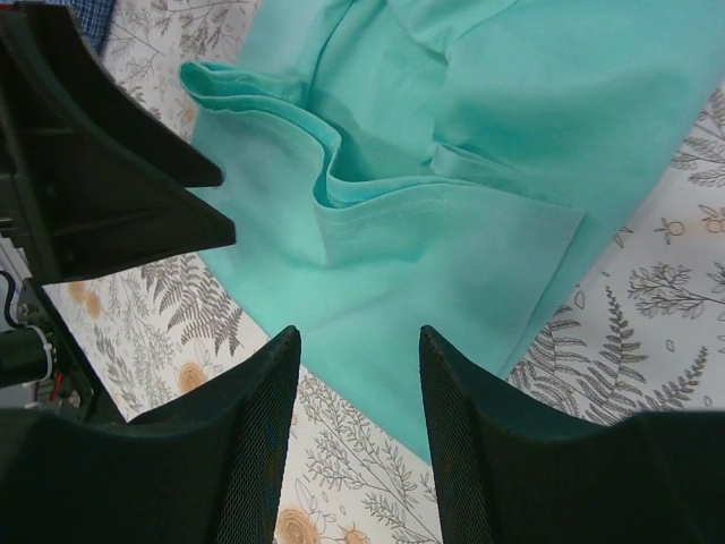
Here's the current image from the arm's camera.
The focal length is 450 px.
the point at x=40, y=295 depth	53.1cm
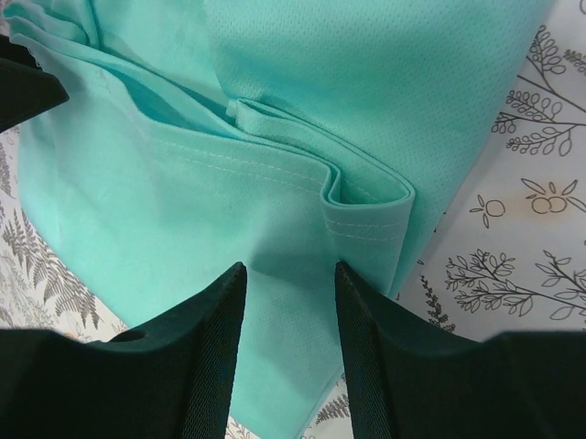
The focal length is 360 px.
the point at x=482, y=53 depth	10.2cm
